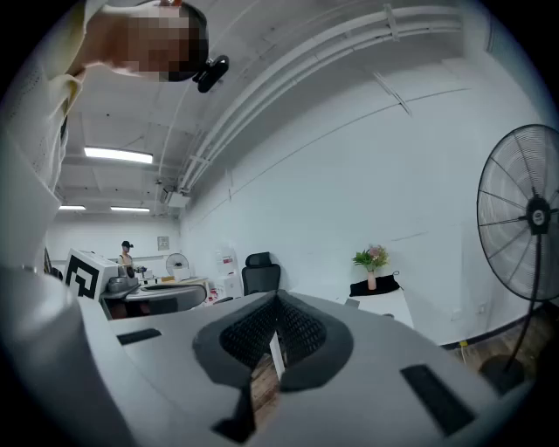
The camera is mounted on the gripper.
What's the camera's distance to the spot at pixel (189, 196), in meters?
Approximately 3.433 m.

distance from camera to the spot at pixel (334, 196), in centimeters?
I'd say 107.5 cm.

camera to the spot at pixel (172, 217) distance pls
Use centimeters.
Maybe 459.6 cm.

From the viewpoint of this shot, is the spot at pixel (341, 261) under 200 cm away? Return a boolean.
true

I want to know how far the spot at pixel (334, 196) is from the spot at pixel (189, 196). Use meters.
I get 3.949 m.

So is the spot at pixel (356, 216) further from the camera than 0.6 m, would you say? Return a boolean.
true

